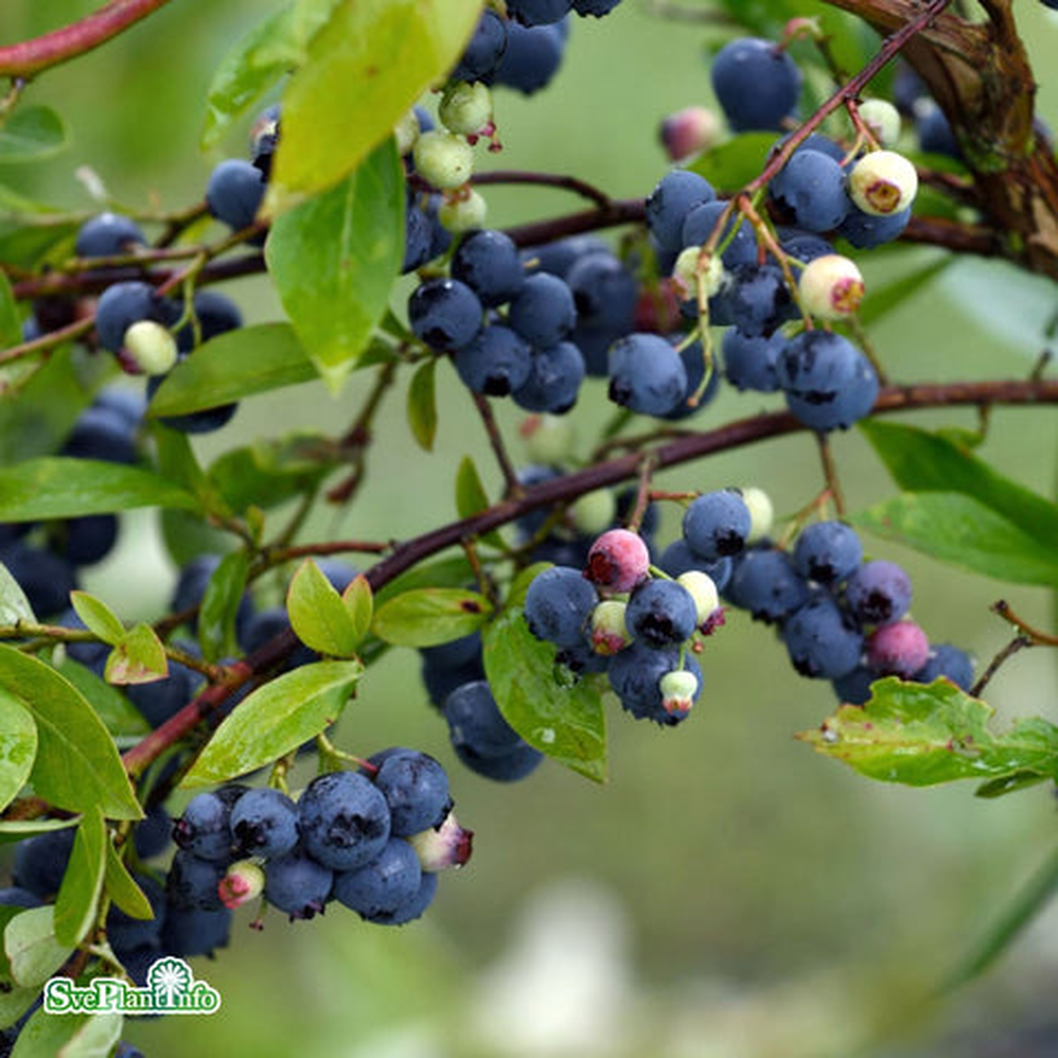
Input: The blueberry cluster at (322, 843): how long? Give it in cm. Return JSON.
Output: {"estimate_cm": 4.4}
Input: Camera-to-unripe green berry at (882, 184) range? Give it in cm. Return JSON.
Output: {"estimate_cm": 32.9}
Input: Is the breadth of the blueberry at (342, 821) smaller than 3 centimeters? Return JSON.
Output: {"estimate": true}
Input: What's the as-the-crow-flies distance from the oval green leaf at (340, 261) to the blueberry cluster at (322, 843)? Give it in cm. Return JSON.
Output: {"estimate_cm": 8.7}
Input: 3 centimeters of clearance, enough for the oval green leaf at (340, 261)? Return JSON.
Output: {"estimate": true}
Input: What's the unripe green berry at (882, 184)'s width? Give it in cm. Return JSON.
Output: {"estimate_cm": 1.0}
